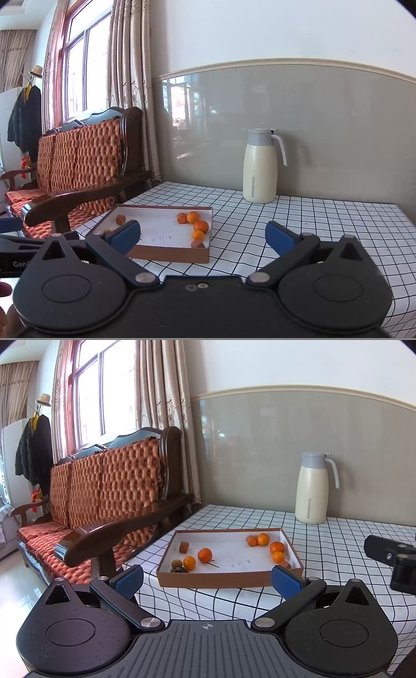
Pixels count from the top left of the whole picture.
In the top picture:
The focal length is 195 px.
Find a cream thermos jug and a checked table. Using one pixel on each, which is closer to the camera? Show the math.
Cream thermos jug: at (261, 167), depth ≈ 67.3 cm
Checked table: at (325, 228), depth ≈ 49.6 cm
Compare the depths: 49.6 < 67.3
Closer: checked table
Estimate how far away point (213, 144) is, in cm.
89.3
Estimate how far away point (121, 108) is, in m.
0.98
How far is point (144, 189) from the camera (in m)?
1.02
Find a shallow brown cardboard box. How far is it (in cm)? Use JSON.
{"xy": [171, 256], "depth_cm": 41.8}
